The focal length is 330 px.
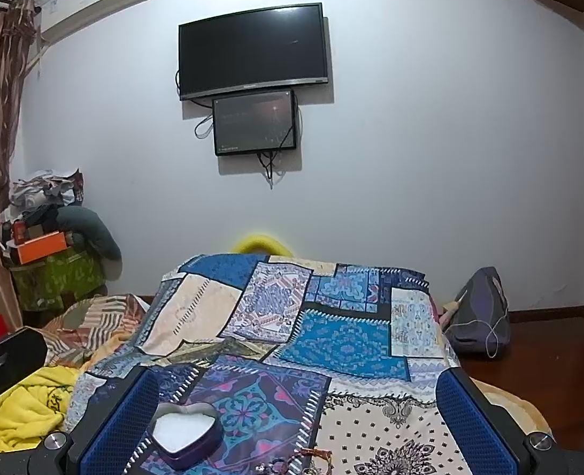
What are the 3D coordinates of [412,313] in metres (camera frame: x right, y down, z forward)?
(0.301, 0.183, 0.771)

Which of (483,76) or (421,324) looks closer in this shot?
(421,324)

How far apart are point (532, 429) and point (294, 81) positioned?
58.05 inches

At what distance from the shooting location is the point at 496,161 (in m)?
1.395

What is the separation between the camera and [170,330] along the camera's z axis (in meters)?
0.705

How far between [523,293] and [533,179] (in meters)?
0.643

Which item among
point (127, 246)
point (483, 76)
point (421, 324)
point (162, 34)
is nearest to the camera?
point (421, 324)

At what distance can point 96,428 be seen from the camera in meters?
0.068

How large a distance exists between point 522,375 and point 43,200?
2529 millimetres

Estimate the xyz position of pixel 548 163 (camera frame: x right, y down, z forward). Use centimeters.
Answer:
(135.2, -44.7, 134.1)

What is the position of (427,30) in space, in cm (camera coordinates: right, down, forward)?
(64.5, -103.5, 129.4)

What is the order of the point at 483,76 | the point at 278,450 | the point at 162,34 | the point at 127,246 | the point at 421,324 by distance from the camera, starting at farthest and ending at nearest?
the point at 127,246 > the point at 162,34 > the point at 483,76 > the point at 421,324 > the point at 278,450

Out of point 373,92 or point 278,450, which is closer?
point 278,450

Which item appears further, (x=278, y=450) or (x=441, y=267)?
(x=441, y=267)

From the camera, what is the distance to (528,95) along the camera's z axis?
1282 mm

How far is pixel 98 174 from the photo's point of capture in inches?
65.34

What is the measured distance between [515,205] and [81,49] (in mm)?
2643

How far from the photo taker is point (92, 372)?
1.706ft

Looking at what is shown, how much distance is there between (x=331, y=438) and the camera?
355 millimetres

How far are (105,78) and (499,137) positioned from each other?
84.08 inches

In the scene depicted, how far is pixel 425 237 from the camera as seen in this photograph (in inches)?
60.38

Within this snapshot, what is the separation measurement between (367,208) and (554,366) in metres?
1.236

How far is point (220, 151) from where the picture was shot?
4.879 ft
